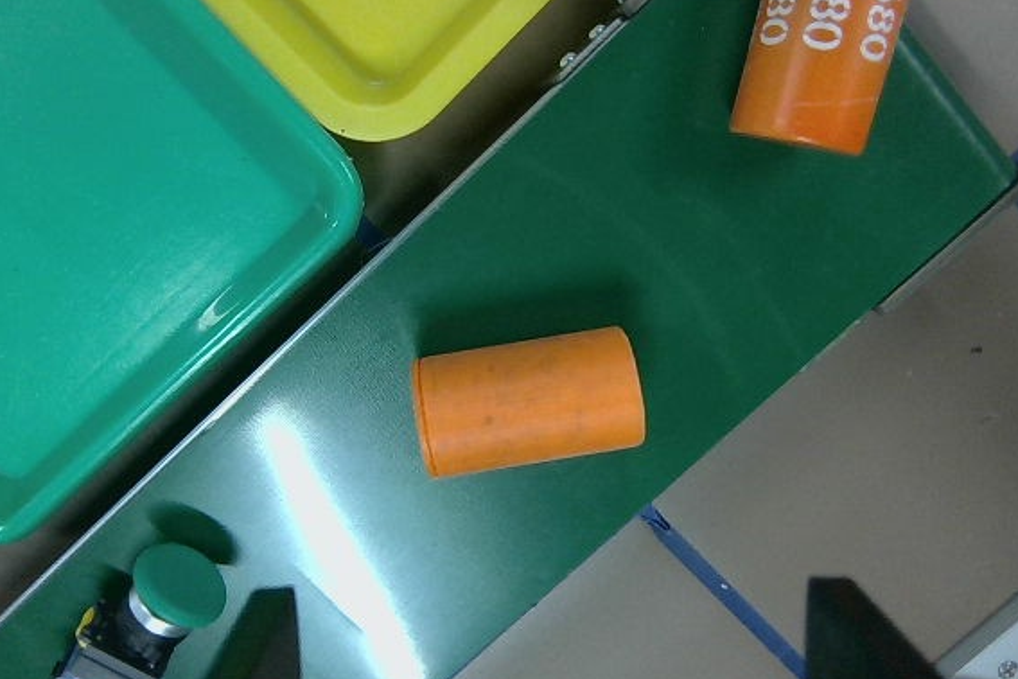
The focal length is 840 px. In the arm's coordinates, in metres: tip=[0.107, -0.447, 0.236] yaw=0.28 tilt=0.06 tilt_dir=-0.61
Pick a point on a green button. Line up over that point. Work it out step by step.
Green button: pixel (180, 586)
Going straight down, the gripper lands at: (502, 400)
Error right in the image ≈ -0.129 m
Error up in the image ≈ -0.079 m
Image right, in the arm's axes = (cos(yaw), sin(yaw)) = (cos(0.28), sin(0.28)) = (0.961, 0.276)
Image up, in the arm's axes = (-sin(yaw), cos(yaw)) = (-0.276, 0.961)
Move = error right × image right + error up × image up = -0.129 × (0.961, 0.276) + (-0.079) × (-0.276, 0.961) = (-0.102, -0.112) m
New position = tip + move = (0.107, -0.447) + (-0.102, -0.112) = (0.005, -0.559) m
Length of the move = √((-0.102)² + (-0.112)²) = 0.151 m
Lined up before moving (within 0.02 m)? 0.151 ≥ 0.02, so no
